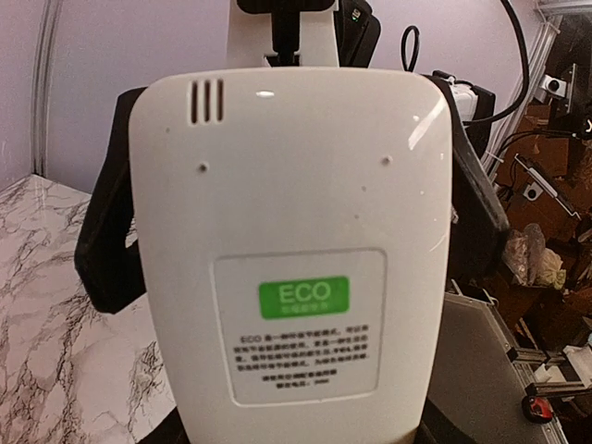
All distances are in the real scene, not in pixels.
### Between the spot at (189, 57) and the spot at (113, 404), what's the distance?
0.581 metres

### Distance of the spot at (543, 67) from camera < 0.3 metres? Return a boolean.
False

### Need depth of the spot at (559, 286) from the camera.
1.566 metres

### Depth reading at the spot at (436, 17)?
0.468 metres

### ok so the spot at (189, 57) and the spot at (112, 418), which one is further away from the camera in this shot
The spot at (189, 57)

